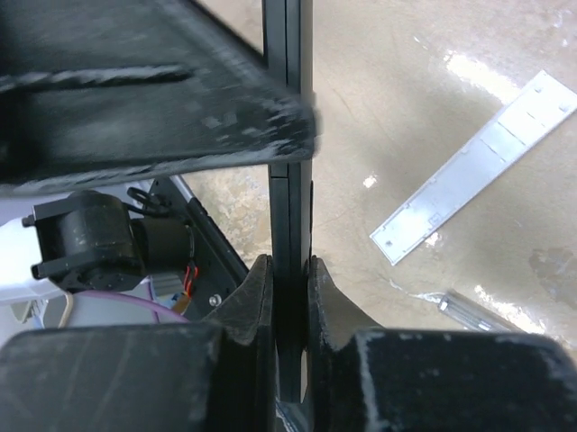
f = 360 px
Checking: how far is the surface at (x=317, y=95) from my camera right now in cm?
The depth is 30.6 cm.
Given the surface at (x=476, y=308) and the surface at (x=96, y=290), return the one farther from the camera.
The surface at (x=96, y=290) sits farther back.
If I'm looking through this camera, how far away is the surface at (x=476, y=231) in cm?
22.8 cm, roughly.
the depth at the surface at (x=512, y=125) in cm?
It's about 21.4 cm away.
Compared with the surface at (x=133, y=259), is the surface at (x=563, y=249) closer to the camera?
Yes.
